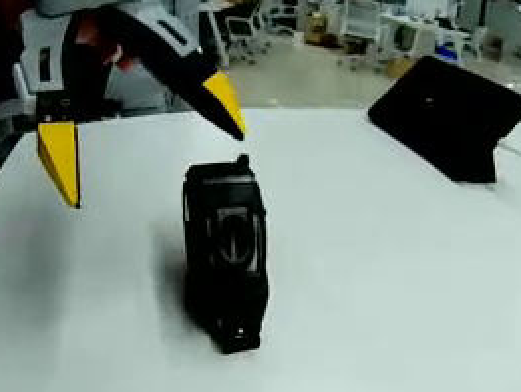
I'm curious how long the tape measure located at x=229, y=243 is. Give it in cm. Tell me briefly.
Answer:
Roughly 11.2 cm.
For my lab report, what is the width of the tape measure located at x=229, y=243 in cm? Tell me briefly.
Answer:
About 4.8 cm across.
